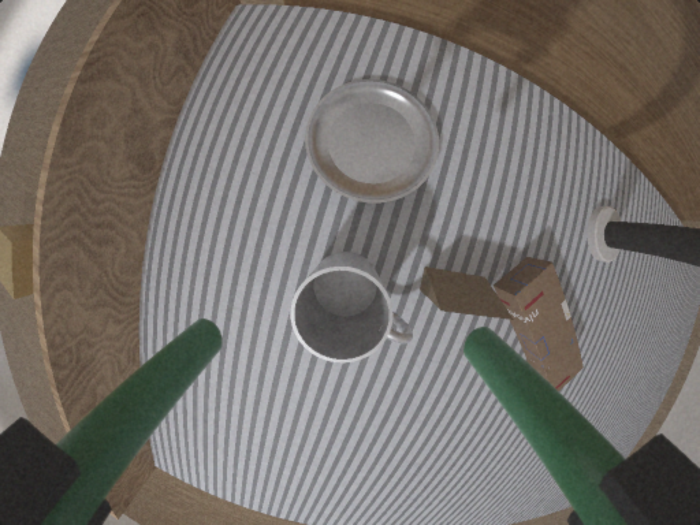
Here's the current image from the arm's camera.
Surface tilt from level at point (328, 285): 0°
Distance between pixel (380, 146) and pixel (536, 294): 25.2 cm
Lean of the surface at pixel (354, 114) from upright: 89°
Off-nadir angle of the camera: 8°
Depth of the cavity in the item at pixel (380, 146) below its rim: 1.8 cm
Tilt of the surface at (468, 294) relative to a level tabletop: 71°
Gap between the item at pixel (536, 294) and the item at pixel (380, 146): 15.9 cm
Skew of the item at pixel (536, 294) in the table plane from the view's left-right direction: 55°
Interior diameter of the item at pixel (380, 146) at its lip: 14.4 cm
